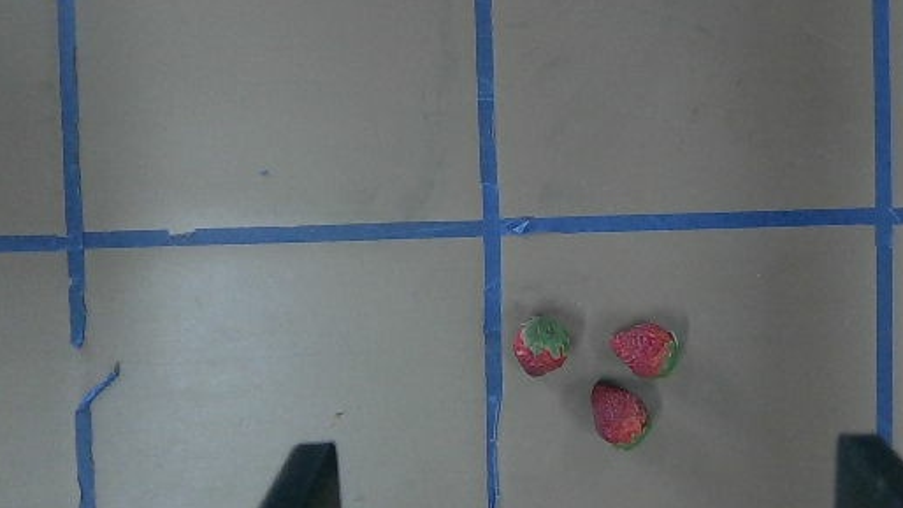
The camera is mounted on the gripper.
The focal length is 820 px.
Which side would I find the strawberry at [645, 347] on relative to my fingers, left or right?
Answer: Right
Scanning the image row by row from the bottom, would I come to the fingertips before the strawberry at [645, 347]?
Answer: Yes
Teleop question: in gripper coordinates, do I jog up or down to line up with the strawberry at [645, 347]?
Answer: Down
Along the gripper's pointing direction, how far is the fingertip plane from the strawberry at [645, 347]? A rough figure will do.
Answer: Approx. 12 inches
